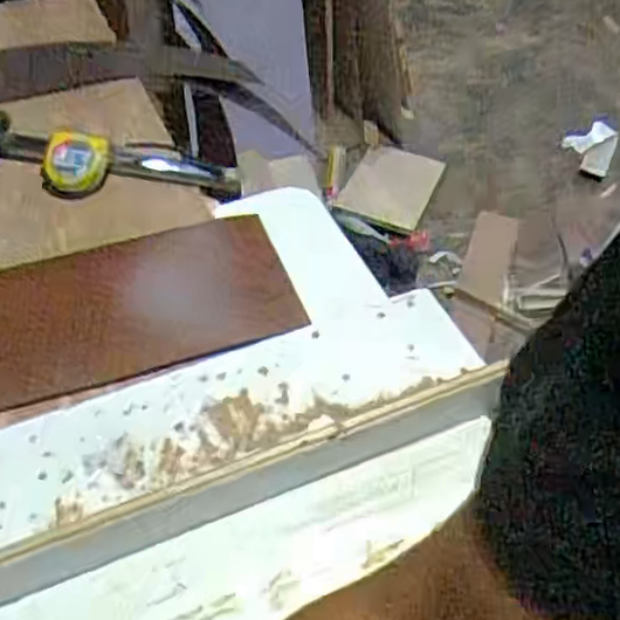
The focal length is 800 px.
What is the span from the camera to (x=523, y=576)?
336 mm

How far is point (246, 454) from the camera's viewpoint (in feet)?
2.16

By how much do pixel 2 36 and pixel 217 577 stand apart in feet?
2.87

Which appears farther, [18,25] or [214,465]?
[18,25]

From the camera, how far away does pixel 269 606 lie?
0.58 meters

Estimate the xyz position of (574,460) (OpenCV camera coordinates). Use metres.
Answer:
(0.110, 0.062, 0.336)

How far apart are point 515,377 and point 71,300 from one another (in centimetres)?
53.3

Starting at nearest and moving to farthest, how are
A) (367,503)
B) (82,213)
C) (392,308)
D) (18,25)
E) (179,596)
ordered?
(179,596) → (367,503) → (392,308) → (82,213) → (18,25)

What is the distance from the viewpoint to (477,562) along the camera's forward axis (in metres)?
0.34

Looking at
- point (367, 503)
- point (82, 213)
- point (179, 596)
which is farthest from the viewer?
point (82, 213)

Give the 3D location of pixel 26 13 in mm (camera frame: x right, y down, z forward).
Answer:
(-394, -412, 1092)

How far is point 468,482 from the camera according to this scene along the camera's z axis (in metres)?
0.66

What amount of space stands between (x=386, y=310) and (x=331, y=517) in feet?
0.72

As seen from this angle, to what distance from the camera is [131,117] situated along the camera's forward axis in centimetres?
108.4

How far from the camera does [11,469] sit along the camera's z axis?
2.070 feet

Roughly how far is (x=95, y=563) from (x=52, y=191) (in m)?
0.45

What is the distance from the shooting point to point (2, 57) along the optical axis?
3.380ft

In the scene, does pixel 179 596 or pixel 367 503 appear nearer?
pixel 179 596

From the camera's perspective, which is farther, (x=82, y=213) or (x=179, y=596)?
(x=82, y=213)

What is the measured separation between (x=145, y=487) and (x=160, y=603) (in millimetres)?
93

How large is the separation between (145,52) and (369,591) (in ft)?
3.30

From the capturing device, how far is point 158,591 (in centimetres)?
58.3

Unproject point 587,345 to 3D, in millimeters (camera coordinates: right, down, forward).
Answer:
(109, 14, 319)
